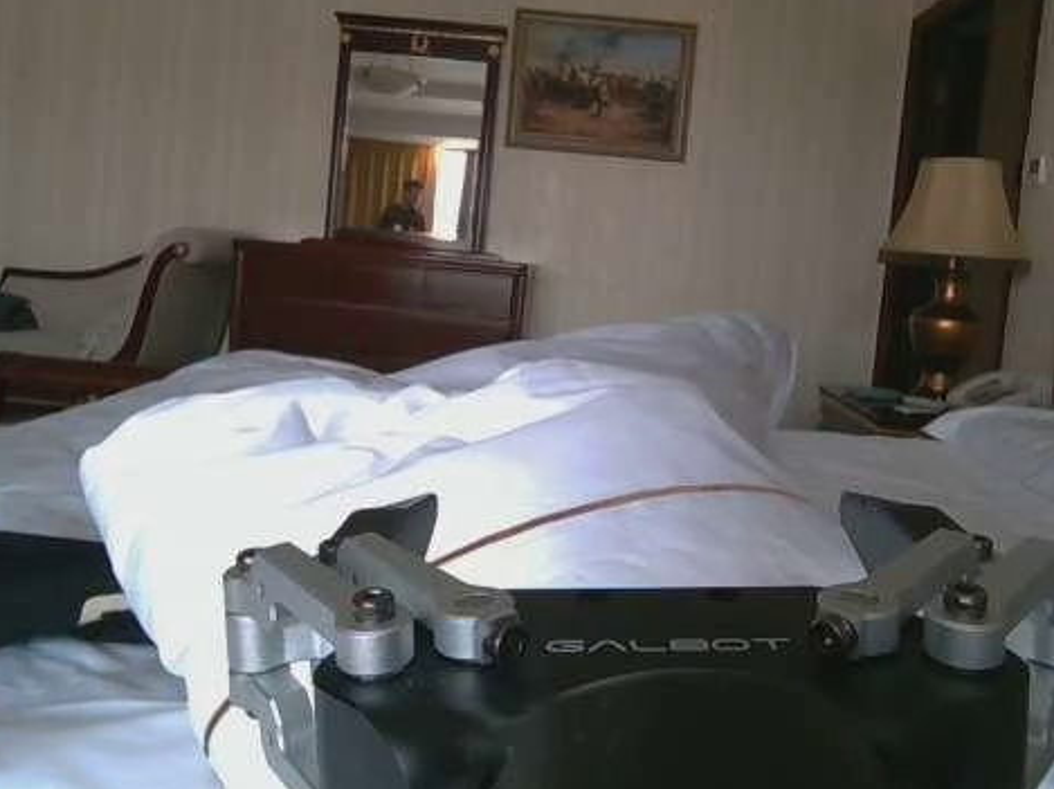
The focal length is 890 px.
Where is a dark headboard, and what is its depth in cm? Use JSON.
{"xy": [387, 306], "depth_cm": 333.3}
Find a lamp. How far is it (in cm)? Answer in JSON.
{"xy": [956, 219], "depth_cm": 243.5}
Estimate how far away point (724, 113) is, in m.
3.72
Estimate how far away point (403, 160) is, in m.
3.70
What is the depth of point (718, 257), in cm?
374.8
